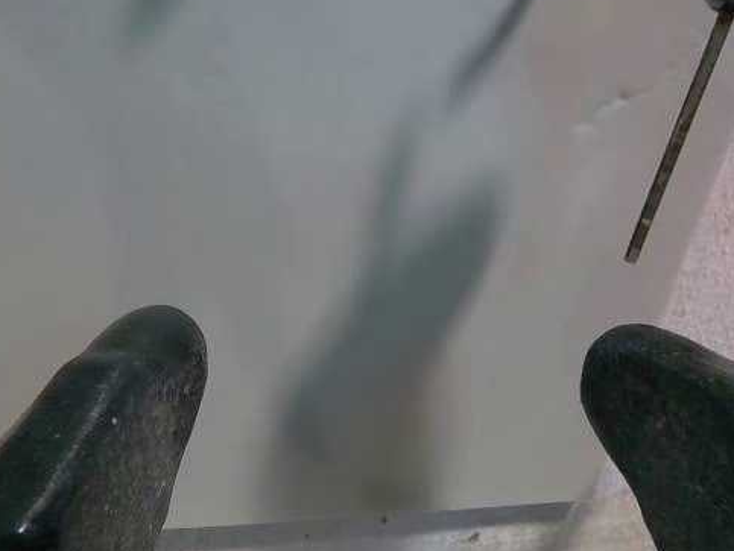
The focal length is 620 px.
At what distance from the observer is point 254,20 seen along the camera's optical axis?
0.126 m

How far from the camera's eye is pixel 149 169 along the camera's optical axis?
129mm

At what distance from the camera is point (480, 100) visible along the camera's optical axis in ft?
0.485

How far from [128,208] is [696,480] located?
0.371 ft

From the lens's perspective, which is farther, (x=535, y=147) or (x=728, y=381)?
(x=535, y=147)

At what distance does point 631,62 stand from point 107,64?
12.3 centimetres

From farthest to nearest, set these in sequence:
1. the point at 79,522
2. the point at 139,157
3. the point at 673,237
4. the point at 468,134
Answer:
the point at 673,237 > the point at 468,134 > the point at 139,157 > the point at 79,522

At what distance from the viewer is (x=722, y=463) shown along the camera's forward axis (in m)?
0.070

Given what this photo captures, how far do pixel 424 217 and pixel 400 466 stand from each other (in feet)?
0.254

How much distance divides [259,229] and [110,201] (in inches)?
1.26

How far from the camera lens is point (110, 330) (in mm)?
88

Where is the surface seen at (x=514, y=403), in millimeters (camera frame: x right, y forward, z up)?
(45, 188, -38)

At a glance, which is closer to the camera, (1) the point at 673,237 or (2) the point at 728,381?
(2) the point at 728,381

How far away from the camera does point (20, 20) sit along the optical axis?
0.113 metres

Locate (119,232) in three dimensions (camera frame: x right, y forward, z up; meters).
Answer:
(-0.053, 0.132, 0.009)

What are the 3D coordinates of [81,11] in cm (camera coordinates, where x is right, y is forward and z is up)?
(-5.3, 11.6, 4.9)

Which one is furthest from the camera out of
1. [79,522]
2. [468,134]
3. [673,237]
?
[673,237]

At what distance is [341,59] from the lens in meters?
0.134

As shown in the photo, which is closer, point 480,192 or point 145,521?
point 145,521

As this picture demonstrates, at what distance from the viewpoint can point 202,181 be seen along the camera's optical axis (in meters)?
0.134

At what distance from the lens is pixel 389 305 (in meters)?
0.161

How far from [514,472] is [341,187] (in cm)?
11.5
